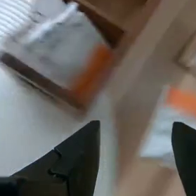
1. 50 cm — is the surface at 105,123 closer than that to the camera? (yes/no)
yes
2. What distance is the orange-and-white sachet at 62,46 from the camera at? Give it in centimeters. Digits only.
17.7
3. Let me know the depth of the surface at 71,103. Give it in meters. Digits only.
0.176
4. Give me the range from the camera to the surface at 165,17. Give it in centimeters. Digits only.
25.2
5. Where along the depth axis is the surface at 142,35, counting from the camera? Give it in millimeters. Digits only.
245
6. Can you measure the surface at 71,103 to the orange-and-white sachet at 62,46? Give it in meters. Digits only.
0.044
